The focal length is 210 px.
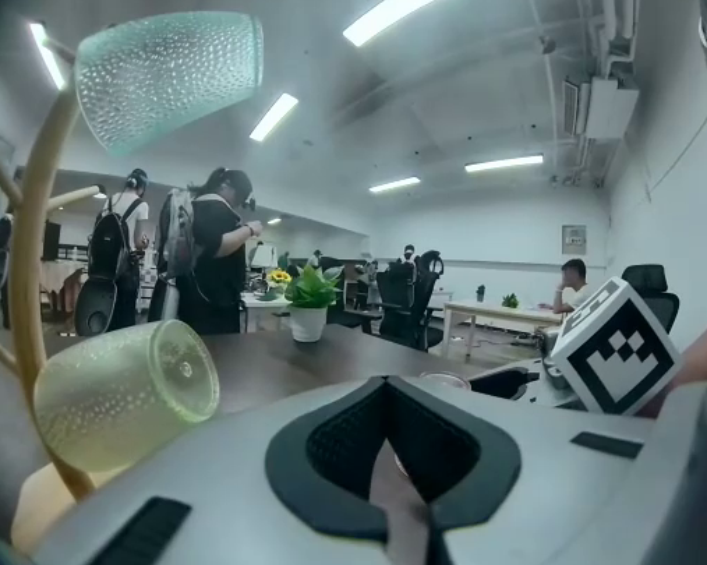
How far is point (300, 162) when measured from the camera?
443.0cm

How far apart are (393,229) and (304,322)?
5337mm

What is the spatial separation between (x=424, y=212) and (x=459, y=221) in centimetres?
94.1

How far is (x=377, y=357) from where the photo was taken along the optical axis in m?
0.509

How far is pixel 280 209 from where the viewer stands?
443.0 cm

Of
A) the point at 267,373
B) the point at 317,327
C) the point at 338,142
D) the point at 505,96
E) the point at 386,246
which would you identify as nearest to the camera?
the point at 267,373

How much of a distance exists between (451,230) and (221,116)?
5.245 metres

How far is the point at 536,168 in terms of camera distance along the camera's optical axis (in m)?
2.848

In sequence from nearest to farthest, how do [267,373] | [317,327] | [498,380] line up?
[498,380], [267,373], [317,327]

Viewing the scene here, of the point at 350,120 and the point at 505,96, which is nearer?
the point at 505,96

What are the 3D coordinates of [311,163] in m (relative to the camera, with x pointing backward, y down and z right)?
(-4.420, -2.701, -1.004)

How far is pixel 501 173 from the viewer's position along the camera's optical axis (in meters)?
3.384

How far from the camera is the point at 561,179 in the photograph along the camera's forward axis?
8.830ft

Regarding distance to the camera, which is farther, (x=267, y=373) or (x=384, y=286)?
(x=384, y=286)

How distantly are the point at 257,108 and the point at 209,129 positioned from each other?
1.026 meters

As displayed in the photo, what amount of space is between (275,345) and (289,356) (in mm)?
79

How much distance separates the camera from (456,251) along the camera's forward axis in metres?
4.420

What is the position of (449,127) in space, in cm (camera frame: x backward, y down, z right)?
(-266.2, -249.1, 148.4)

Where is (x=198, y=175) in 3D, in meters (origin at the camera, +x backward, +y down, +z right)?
(-3.148, -1.893, -2.844)

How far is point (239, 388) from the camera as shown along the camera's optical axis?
0.313m

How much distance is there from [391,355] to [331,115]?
3.842 metres

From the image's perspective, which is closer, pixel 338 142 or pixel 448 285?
pixel 338 142

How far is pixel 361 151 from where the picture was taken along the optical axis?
12.348 ft
